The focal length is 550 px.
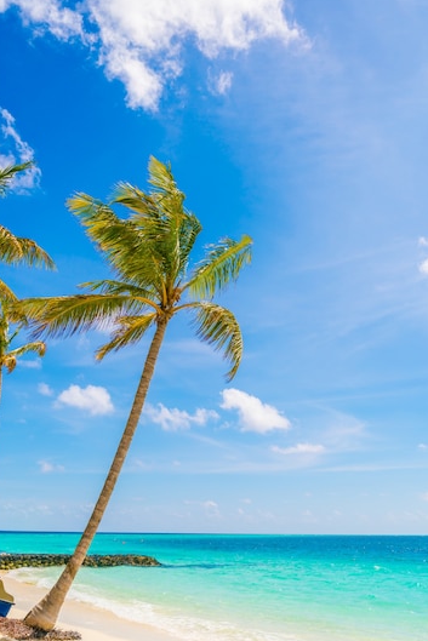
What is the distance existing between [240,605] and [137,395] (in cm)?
1472

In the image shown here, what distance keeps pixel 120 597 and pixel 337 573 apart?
1019 inches

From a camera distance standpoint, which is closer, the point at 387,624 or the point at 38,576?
the point at 387,624

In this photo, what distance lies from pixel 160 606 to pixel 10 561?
84.4 feet

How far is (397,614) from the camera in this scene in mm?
21276

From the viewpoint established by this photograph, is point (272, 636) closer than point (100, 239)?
No

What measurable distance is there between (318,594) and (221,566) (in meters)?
23.7

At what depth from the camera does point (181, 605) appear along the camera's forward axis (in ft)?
70.1

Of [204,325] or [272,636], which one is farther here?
[272,636]

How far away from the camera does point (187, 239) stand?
39.2 ft

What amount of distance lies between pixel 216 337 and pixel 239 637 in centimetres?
861

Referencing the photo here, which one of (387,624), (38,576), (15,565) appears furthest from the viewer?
(15,565)

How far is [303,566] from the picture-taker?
5263cm

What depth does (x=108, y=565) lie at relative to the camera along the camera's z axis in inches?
1763

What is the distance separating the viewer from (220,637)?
14.6m

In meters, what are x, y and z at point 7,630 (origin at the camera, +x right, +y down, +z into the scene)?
(-3.75, 5.64, 10.19)

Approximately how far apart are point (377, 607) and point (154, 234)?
19683 mm

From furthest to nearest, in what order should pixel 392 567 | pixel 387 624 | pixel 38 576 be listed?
1. pixel 392 567
2. pixel 38 576
3. pixel 387 624

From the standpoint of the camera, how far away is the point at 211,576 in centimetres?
3752

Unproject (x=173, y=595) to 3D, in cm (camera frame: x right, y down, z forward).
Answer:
(-177, 1219, 2474)

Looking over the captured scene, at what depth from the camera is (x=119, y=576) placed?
115ft

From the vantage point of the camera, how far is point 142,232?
36.6 feet

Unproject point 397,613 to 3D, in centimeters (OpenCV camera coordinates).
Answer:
(713, 1142, 2164)
